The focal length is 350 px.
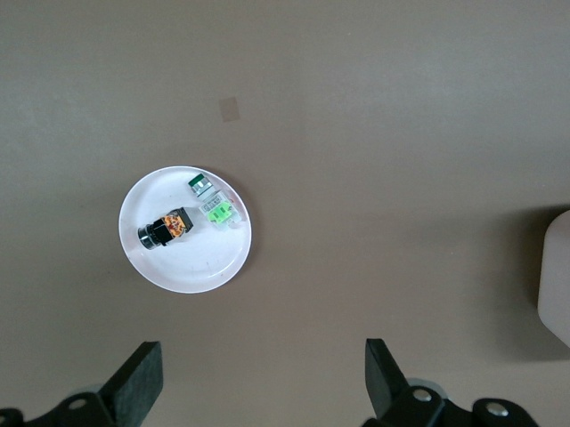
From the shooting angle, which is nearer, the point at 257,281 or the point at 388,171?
the point at 388,171

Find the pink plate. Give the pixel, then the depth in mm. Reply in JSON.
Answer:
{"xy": [205, 267], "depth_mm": 511}

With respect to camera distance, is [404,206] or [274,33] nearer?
[274,33]

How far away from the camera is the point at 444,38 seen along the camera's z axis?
0.44 meters

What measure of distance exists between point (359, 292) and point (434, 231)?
141 millimetres

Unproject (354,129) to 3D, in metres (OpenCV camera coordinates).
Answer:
(0.090, -0.119, 0.467)

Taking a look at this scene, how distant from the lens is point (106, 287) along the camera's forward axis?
52.0 cm

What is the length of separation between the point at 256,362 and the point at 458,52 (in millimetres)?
533

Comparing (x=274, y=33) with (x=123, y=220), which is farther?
(x=123, y=220)

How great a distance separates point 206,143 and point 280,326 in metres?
0.29

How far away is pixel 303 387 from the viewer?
0.56m

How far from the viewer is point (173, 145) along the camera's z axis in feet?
1.55

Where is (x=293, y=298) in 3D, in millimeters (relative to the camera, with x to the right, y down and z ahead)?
(9, 123, 524)

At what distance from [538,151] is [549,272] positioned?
0.17 meters

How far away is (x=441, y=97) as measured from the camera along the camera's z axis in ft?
1.50

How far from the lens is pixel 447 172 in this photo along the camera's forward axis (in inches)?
18.96

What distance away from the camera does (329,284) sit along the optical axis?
519 mm

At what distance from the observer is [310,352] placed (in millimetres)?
546
